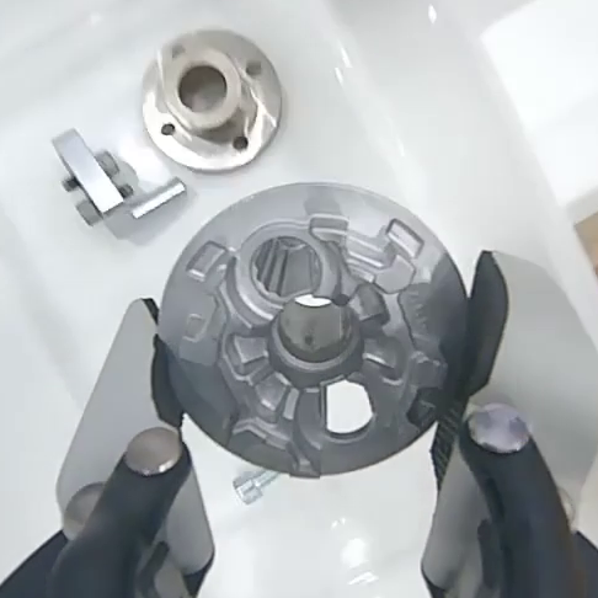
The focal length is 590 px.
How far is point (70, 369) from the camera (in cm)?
24.8
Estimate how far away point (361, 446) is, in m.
0.12
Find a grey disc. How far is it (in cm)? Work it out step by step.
Position in the image: (313, 378)
Edges: (284, 473), (338, 184)
Size in pixels = √((338 − 284)² + (473 − 184)²) = 294 px
Actual size ≈ 5.7 cm
Depth = focal length × actual size ÷ size in pixels = 590 × 5.7 ÷ 294 = 11.4 cm
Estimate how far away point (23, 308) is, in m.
0.25
